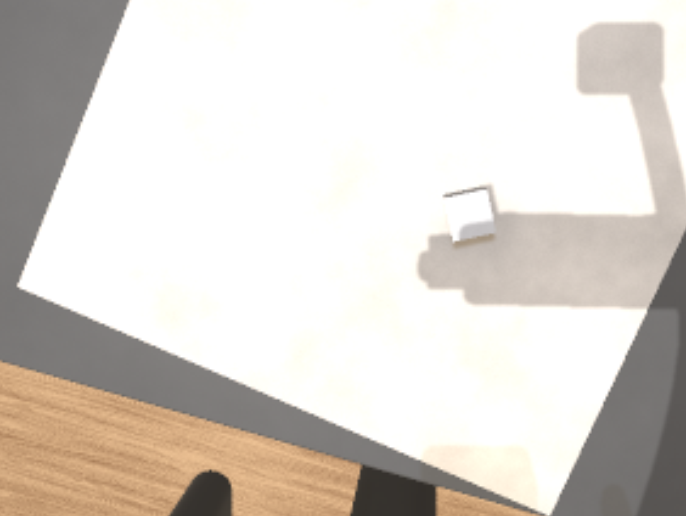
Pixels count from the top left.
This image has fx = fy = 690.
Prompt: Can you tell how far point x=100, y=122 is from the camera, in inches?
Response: 15.4

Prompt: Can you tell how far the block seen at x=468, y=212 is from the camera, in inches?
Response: 13.9

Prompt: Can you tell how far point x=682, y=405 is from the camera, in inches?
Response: 14.9

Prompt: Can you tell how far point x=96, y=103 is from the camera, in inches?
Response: 15.4

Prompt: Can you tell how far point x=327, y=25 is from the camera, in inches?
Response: 14.4

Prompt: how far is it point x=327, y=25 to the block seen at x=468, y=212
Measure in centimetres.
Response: 12.6

